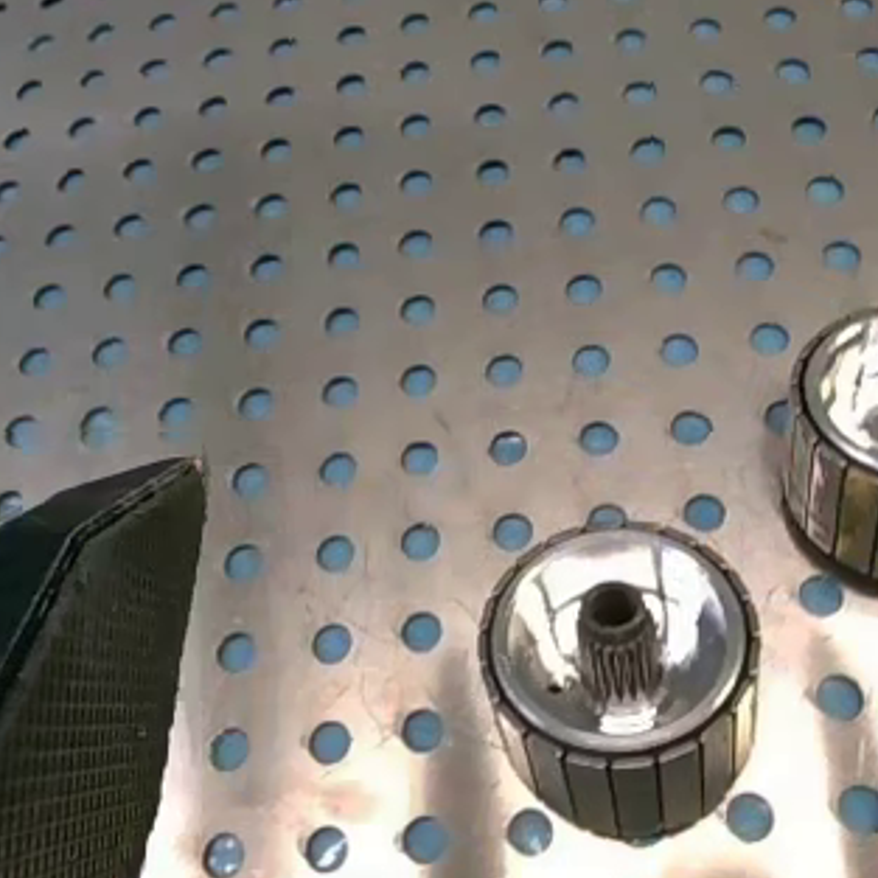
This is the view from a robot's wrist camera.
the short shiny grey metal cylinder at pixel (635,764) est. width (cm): 3.6
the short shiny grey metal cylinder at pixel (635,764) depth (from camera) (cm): 14.0
